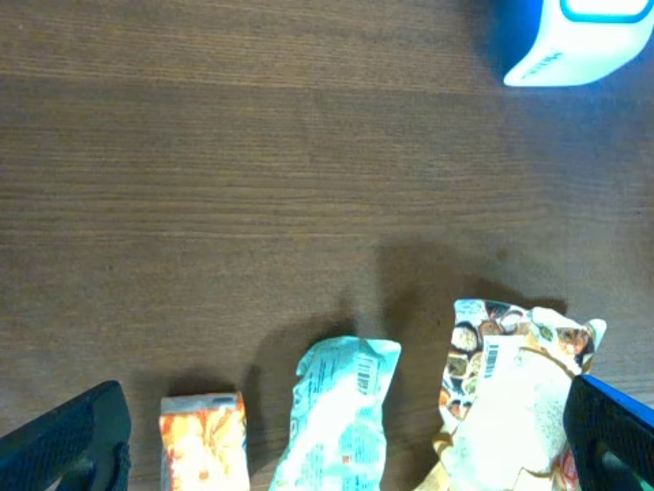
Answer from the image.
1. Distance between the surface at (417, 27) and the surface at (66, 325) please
31.8 centimetres
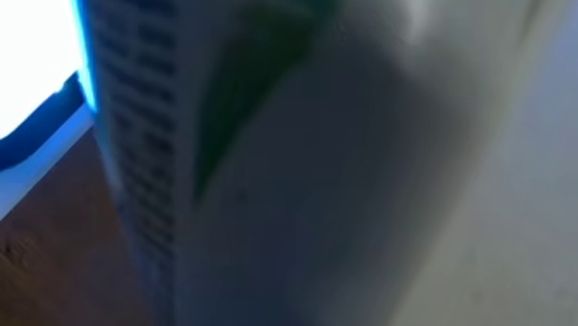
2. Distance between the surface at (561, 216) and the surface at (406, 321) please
13.3 centimetres
